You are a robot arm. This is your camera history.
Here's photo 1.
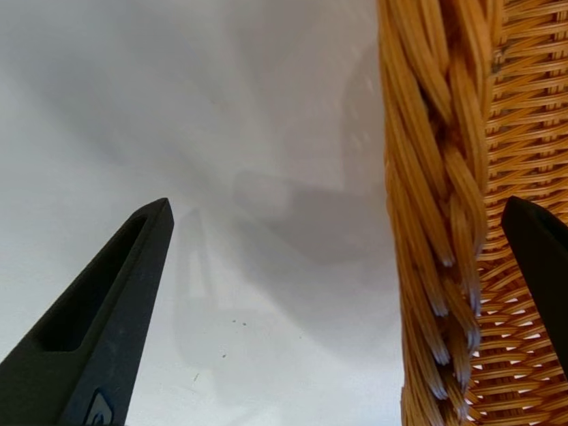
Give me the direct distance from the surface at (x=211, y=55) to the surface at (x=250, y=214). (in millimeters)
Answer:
about 56mm
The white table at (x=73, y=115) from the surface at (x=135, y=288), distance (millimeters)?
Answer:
about 70mm
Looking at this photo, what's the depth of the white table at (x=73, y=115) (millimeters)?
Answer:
about 136mm
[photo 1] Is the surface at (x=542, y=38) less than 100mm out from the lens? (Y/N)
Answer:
N
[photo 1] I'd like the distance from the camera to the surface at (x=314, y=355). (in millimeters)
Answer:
about 203mm
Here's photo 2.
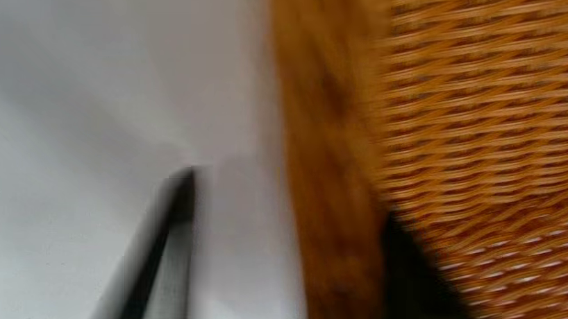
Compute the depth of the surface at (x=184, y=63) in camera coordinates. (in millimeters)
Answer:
about 141mm
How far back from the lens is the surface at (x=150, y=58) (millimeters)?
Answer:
about 137mm
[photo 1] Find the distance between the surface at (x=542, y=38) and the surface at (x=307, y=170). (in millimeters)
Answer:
about 86mm
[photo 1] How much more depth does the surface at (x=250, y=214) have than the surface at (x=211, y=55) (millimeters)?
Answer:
about 27mm
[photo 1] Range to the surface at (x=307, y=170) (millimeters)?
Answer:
about 159mm
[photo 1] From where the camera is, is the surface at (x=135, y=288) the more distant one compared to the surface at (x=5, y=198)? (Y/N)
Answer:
N
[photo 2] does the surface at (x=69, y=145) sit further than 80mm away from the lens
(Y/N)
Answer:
Y
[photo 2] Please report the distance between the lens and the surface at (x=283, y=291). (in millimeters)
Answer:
about 196mm
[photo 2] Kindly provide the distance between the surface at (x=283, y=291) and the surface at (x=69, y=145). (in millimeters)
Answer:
about 110mm
